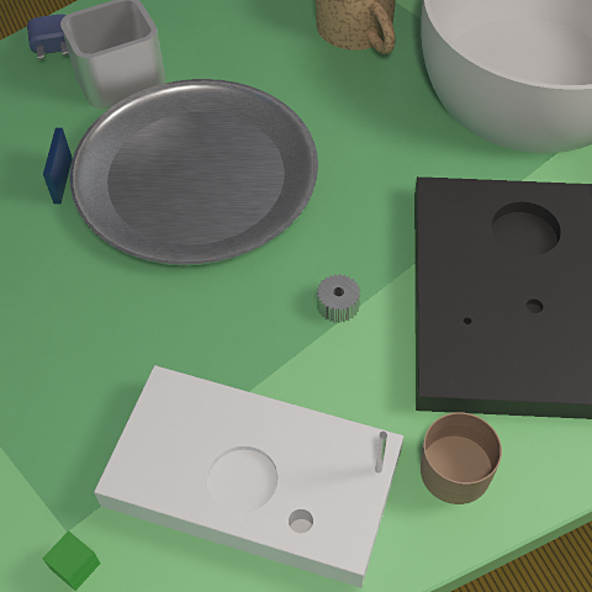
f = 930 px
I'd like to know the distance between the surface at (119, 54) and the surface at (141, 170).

~101 millimetres.

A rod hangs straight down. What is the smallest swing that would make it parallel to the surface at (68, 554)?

~90°.

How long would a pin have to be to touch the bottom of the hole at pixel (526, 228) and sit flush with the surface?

~13 millimetres.

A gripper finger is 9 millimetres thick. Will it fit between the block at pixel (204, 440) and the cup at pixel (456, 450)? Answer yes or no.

Yes.

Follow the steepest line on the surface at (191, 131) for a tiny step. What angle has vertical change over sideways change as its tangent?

~0°.

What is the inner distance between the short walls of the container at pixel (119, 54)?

~63 millimetres.

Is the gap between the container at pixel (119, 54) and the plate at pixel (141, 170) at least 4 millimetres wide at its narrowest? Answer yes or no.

Yes.

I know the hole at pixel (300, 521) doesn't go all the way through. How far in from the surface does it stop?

~18 millimetres.

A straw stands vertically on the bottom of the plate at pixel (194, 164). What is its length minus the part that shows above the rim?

~12 millimetres.

